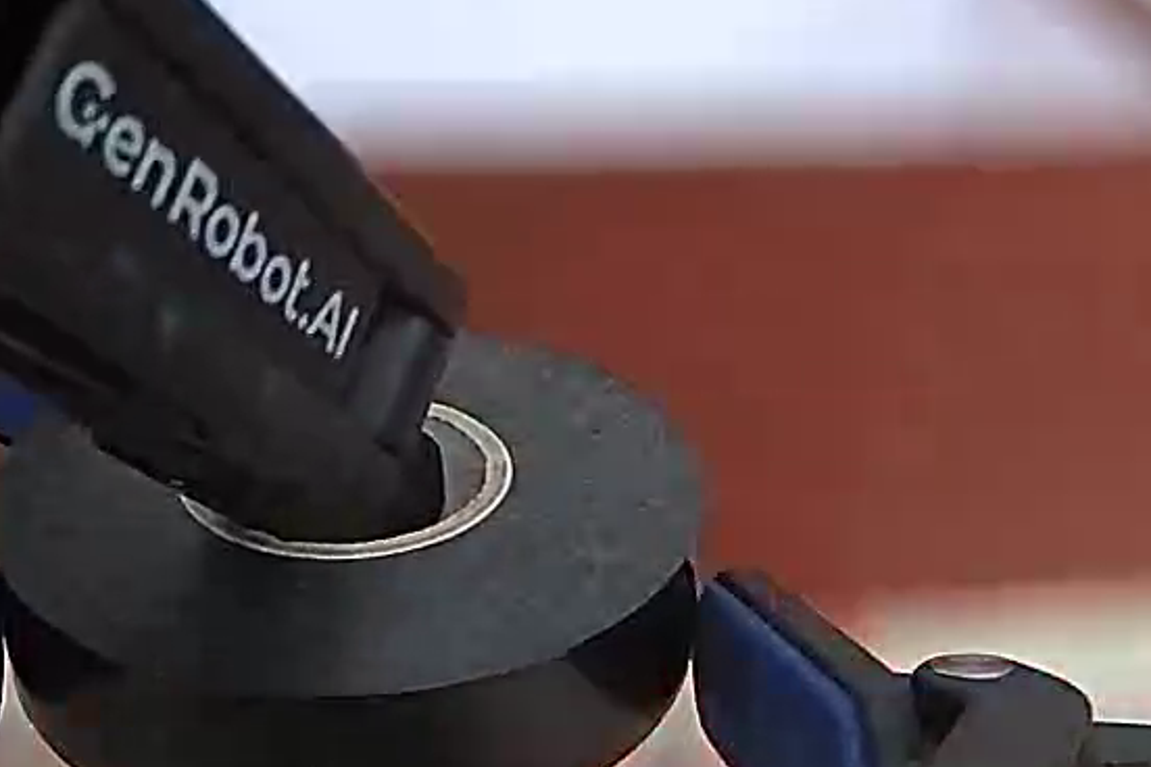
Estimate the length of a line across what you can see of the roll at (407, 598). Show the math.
Physical size ≈ 5.7 cm
Opposite edges: (17, 681), (699, 536)
Size in pixels = √((699 − 17)² + (681 − 536)²) = 697 px
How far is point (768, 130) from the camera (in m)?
0.254
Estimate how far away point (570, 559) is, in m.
0.121
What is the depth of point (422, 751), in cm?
10.9
